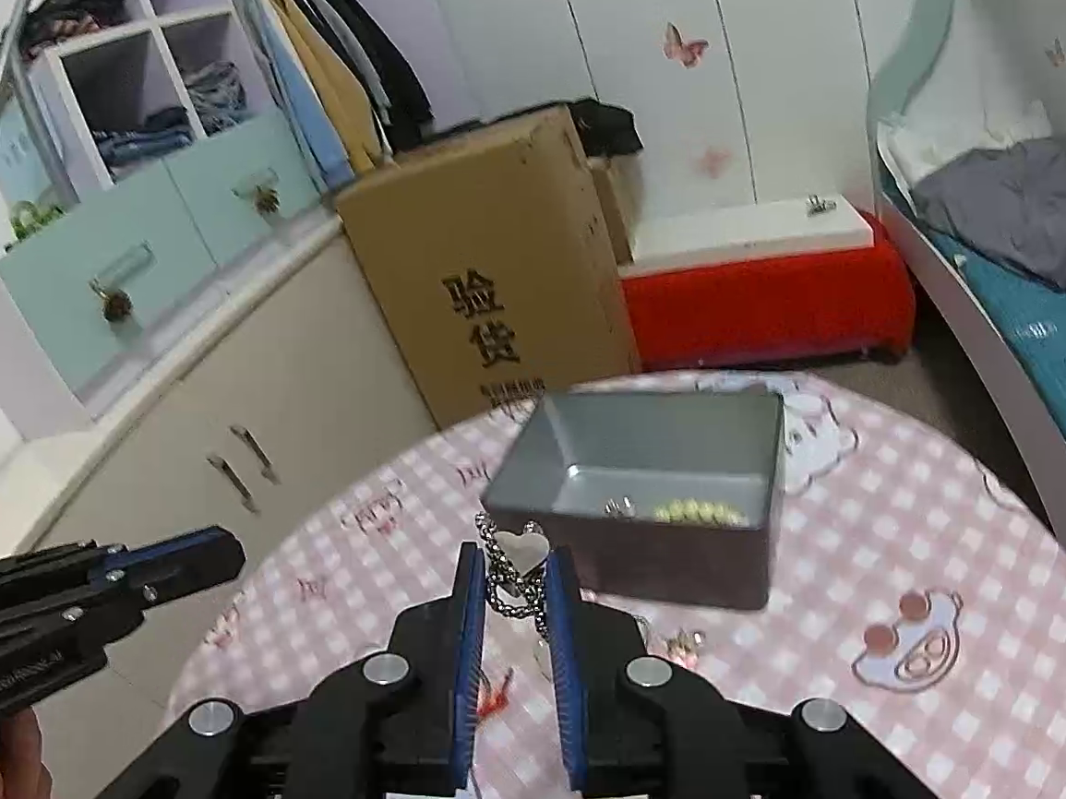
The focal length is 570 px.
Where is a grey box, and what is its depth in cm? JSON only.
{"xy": [587, 449], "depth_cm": 36.1}
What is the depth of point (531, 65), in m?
1.367
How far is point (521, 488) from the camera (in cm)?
31.9
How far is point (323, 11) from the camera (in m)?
1.074
